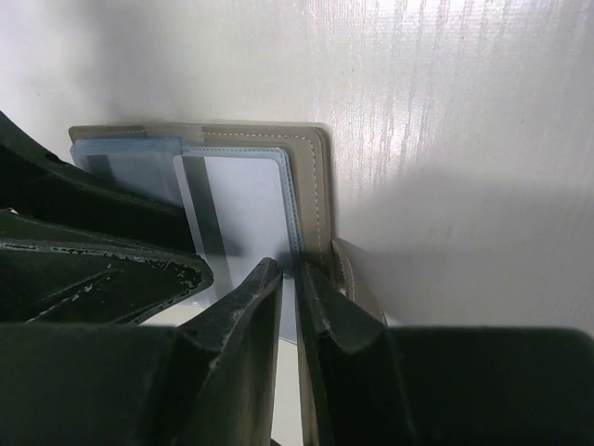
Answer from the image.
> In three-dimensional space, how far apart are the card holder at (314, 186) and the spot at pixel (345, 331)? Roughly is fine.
Approximately 7 cm.
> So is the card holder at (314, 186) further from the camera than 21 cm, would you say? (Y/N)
N.
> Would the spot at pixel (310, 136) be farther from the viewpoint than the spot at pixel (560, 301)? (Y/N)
Y.
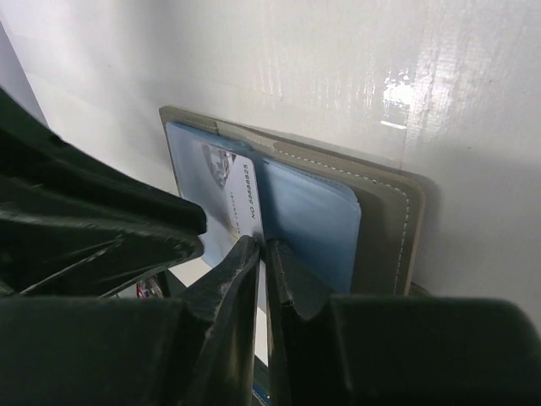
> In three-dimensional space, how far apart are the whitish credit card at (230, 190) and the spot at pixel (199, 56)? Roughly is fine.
Approximately 6 cm.
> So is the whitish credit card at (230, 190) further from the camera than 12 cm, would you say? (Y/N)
Y.
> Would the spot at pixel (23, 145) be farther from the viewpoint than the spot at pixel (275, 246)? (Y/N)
Y.
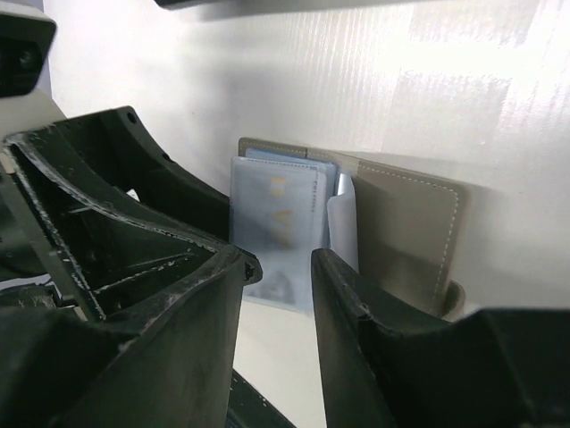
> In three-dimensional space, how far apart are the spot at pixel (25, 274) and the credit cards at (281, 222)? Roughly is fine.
Approximately 14 cm.
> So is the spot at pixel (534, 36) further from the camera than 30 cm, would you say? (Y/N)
N.
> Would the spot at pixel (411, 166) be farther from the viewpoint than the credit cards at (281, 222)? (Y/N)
N.
